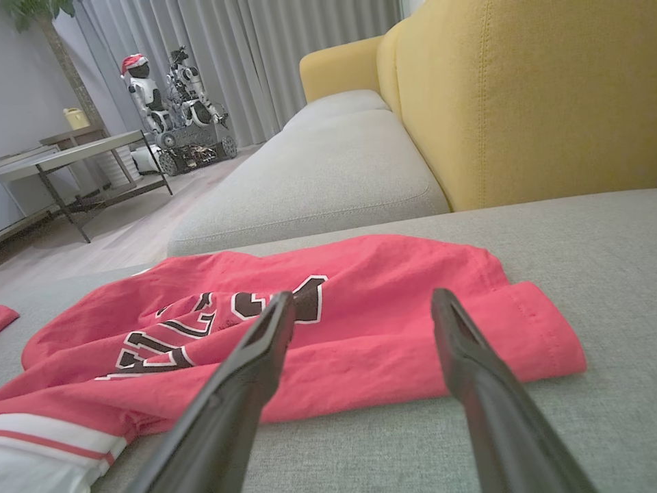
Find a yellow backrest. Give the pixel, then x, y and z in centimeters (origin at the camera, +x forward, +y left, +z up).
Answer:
(536, 90), at (43.7, -27.5, 20.8)

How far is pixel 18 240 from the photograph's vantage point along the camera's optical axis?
2462mm

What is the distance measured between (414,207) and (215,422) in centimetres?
57.0

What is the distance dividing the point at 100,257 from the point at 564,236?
194.8cm

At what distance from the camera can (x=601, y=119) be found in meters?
0.439

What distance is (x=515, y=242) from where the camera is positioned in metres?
0.302

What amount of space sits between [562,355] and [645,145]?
0.483 m

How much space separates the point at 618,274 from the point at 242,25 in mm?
3852

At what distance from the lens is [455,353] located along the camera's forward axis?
79 mm

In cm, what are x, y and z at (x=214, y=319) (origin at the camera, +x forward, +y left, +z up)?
(26.3, 8.7, -5.6)

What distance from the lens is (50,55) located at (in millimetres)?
2942

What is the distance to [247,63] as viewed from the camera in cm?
345.4

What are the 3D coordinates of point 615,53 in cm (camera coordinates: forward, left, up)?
(40.4, -36.3, 24.7)

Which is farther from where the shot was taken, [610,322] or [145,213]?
[145,213]

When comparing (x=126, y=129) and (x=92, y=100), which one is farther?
(x=126, y=129)

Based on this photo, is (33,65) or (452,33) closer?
(452,33)

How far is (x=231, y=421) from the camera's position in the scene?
67mm

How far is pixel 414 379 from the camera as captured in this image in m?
0.179
